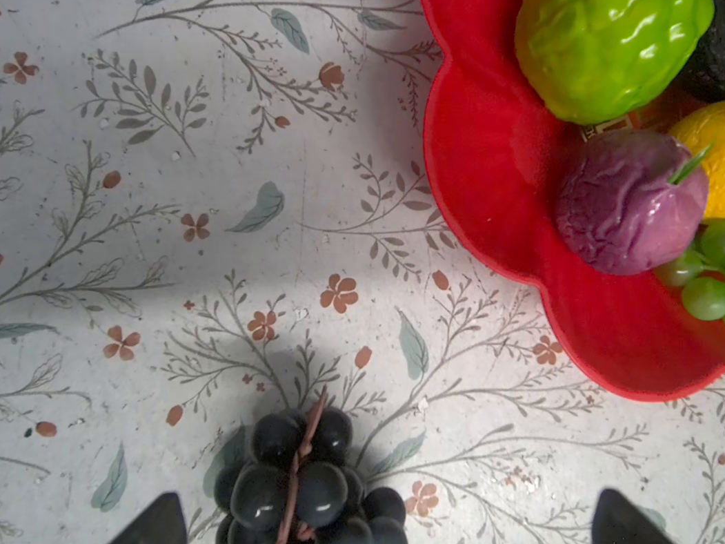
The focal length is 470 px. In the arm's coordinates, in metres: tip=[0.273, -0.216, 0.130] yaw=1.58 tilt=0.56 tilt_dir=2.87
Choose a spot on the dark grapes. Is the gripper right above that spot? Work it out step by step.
Dark grapes: at (310, 527)
Where the gripper would land: (343, 412)
Offset right in the image ≈ -0.012 m
Offset up in the image ≈ -0.028 m
Image right, in the arm's axes = (cos(yaw), sin(yaw)) = (cos(1.58), sin(1.58)) = (-0.009, 1.000)
Image up, in the arm's axes = (-sin(yaw), cos(yaw)) = (-1.000, -0.009)
Move = offset right · image right + offset up · image up = -0.012 · (-0.009, 1.000) + (-0.028) · (-1.000, -0.009) = (0.028, -0.012) m
Target = tip + move = (0.273, -0.216) + (0.028, -0.012) = (0.301, -0.228) m
Distance to move = √(0.028² + (-0.012)²) = 0.030 m
Lined up (within 0.02 m)? 0.030 ≥ 0.02, so no
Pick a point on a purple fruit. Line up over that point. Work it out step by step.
Purple fruit: at (629, 204)
Where the gripper would land: (343, 412)
Offset right in the image ≈ 0.109 m
Offset up in the image ≈ 0.074 m
Image right, in the arm's axes = (cos(yaw), sin(yaw)) = (cos(1.58), sin(1.58)) = (-0.009, 1.000)
Image up, in the arm's axes = (-sin(yaw), cos(yaw)) = (-1.000, -0.009)
Move = offset right · image right + offset up · image up = 0.109 · (-0.009, 1.000) + 0.074 · (-1.000, -0.009) = (-0.075, 0.108) m
Target = tip + move = (0.273, -0.216) + (-0.075, 0.108) = (0.198, -0.108) m
Distance to move = √((-0.075)² + 0.108²) = 0.131 m
Lined up already (within 0.02 m)? 0.131 ≥ 0.02, so no
